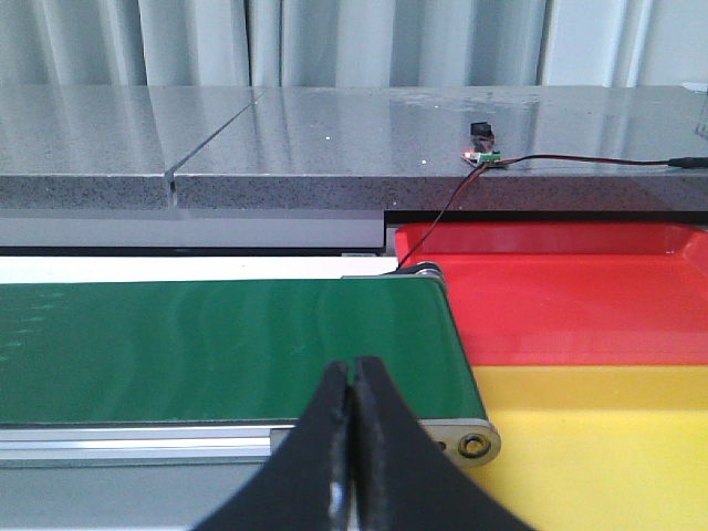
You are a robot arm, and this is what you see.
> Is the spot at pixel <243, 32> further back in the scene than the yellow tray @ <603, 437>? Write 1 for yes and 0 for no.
1
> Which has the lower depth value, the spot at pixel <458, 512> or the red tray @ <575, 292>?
the spot at pixel <458, 512>
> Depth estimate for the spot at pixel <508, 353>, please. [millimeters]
434 mm
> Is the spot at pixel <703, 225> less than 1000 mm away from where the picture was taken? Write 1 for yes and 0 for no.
1
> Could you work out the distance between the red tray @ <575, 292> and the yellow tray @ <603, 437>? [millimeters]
199 mm
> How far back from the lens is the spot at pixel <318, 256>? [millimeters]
619 mm
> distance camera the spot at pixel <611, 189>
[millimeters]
553 mm
